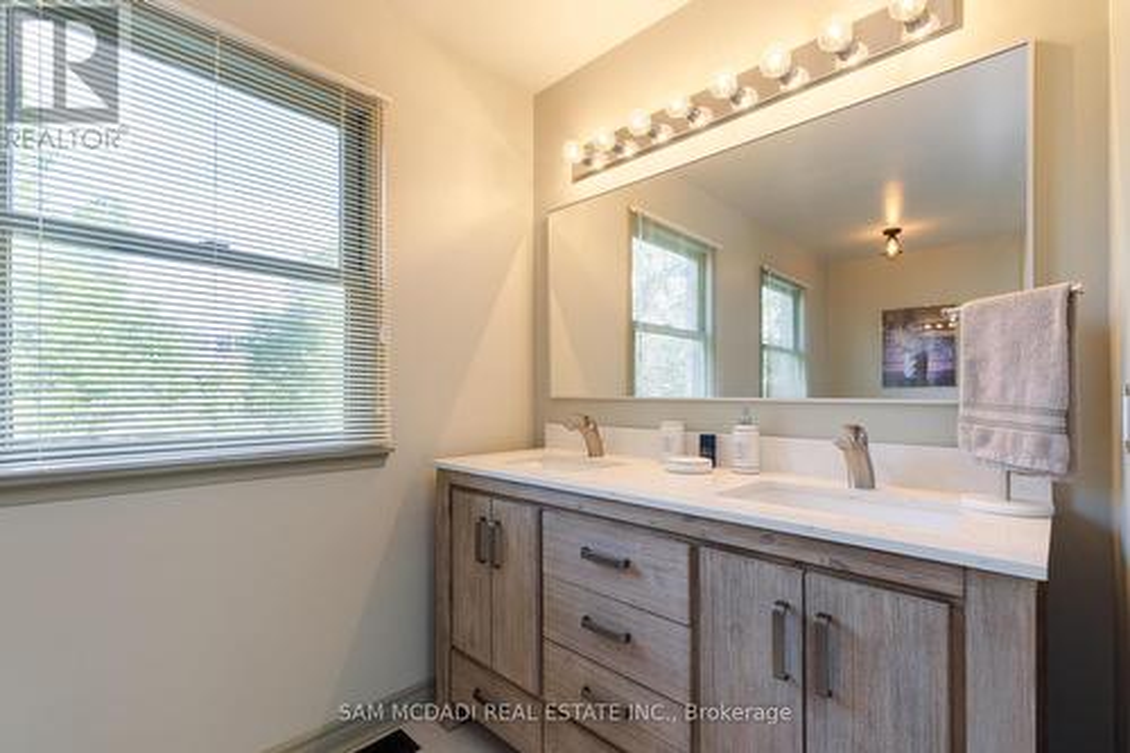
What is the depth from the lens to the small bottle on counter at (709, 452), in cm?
172.4
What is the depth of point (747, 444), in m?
1.603
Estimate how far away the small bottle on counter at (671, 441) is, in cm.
181.1
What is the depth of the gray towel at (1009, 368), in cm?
106.3
